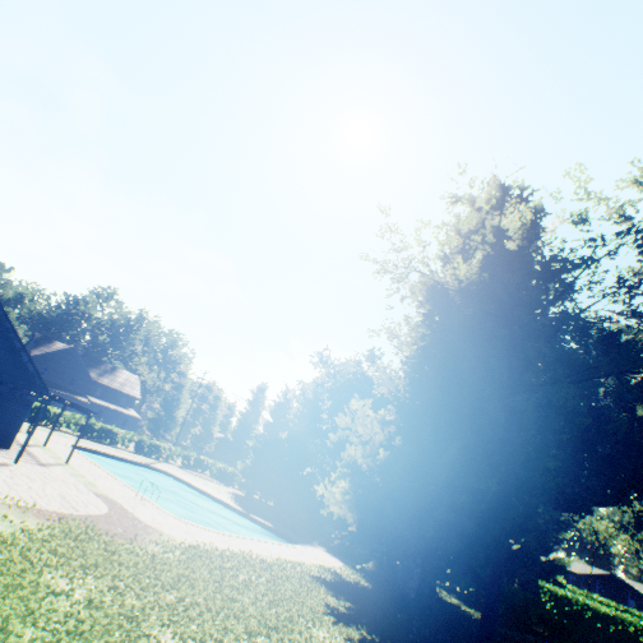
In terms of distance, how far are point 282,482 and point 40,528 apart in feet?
93.9

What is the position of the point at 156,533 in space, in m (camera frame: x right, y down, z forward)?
(-6.38, 8.26, 14.89)

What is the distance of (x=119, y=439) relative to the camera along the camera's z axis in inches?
1642

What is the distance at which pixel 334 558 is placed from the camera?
24036mm

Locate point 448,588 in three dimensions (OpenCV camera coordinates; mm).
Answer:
(9048, 19314, 28861)

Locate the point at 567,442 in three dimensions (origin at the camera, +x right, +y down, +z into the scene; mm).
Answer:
(20084, 10128, 34467)

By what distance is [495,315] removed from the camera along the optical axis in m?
19.0

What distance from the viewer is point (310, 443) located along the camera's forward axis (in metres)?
39.6

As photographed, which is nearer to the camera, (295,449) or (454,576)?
(454,576)

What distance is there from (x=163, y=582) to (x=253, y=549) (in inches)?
348

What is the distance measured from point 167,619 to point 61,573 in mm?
2664

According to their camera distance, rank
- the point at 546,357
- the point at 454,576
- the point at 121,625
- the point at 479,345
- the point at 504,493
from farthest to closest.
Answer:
the point at 454,576 > the point at 479,345 > the point at 504,493 > the point at 546,357 > the point at 121,625

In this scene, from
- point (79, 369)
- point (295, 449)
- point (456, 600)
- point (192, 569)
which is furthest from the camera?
point (79, 369)

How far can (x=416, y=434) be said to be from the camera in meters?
22.0

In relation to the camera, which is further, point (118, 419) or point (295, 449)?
point (118, 419)

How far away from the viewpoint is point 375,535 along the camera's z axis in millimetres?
19805

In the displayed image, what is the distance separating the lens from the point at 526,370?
19.1 metres

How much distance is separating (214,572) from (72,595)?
226 inches

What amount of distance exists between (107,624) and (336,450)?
99.0ft

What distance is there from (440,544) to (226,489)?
90.7ft

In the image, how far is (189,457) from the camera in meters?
47.9

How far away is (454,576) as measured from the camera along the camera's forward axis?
1135 inches
